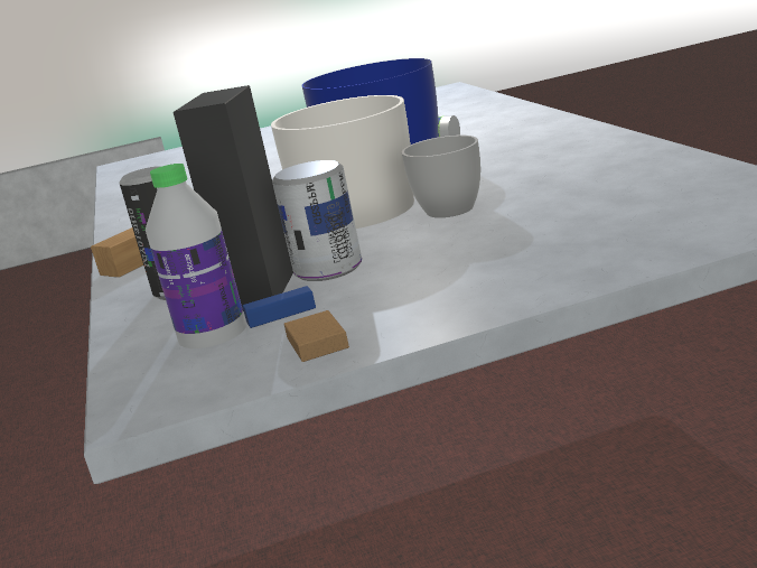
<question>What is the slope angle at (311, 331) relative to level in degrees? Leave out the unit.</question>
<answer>0</answer>
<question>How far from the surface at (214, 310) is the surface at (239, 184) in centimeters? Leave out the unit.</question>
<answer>12.1</answer>
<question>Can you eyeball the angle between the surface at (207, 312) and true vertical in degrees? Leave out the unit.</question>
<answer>0</answer>
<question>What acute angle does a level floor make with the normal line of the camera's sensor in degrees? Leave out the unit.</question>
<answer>21</answer>
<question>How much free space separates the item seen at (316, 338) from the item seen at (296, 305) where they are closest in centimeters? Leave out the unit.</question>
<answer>5.0</answer>
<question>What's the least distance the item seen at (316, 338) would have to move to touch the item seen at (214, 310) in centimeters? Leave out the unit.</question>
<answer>5.7</answer>
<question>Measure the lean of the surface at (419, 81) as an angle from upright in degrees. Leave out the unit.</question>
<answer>0</answer>
